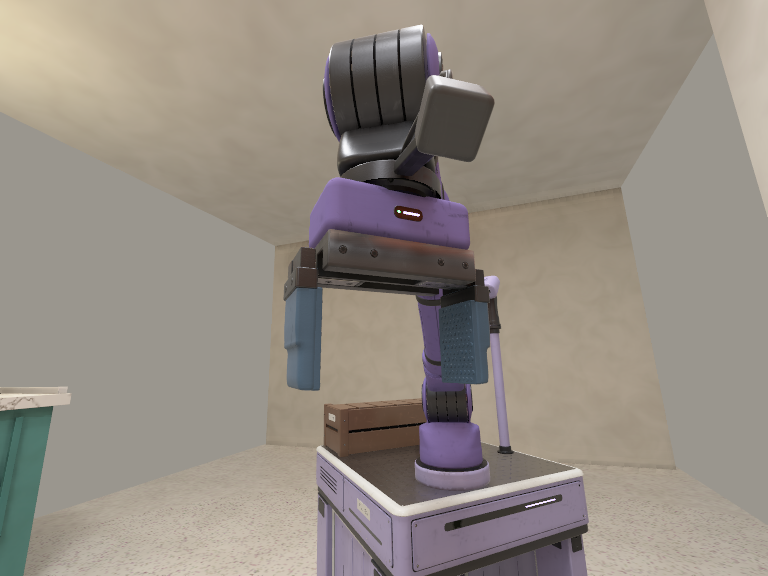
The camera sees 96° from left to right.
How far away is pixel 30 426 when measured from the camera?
209.6 centimetres

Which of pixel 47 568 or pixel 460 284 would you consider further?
pixel 47 568

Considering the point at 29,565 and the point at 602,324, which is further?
the point at 602,324

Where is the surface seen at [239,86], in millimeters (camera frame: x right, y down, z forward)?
(-1208, -1685, 2888)

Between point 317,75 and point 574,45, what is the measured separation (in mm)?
1984

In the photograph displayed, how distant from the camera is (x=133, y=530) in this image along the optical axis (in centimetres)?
278.4

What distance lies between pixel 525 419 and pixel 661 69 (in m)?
3.960

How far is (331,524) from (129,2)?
3173 millimetres

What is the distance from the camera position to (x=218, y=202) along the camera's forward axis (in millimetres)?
4864

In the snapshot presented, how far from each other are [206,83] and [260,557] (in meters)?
3.601

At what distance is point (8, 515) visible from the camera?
197.0 centimetres

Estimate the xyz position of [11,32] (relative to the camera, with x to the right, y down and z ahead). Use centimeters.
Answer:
(-257.1, -176.4, 238.3)

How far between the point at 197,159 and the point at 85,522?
3.596m

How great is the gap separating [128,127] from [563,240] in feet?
17.356

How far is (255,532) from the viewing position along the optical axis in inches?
106.07

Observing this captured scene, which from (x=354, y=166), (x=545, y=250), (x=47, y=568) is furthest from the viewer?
(x=545, y=250)

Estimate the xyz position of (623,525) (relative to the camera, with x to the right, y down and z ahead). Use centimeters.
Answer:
(183.7, 182.2, 264.9)

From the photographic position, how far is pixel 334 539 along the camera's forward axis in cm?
110.9

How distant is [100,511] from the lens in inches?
125.50

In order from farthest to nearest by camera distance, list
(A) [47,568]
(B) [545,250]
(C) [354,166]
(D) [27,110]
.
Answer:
1. (B) [545,250]
2. (D) [27,110]
3. (A) [47,568]
4. (C) [354,166]

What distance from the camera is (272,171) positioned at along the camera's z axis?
4139mm

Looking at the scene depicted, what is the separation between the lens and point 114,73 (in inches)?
107.50
